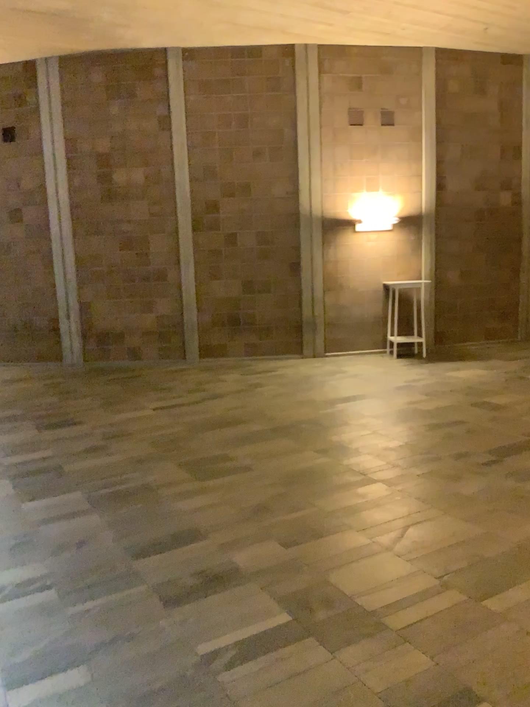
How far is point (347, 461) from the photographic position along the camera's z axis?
4539mm

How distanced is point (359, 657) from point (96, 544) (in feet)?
5.48

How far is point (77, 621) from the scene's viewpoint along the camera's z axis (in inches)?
103

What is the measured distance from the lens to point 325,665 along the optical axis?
2281 mm

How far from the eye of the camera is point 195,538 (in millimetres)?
3350

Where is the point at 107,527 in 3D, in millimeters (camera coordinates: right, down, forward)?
(-937, 1090, 3537)

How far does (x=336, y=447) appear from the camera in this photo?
488 cm

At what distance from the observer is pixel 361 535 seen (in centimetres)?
331

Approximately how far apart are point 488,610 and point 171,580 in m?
1.49

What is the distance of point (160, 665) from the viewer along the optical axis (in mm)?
2309

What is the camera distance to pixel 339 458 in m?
4.61

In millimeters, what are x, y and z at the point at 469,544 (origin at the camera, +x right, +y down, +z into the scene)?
(1110, 1071, 3186)

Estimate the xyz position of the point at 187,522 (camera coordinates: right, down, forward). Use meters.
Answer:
(-0.46, 1.07, 3.57)

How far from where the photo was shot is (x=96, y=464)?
4.66 m

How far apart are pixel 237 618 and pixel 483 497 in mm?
1938
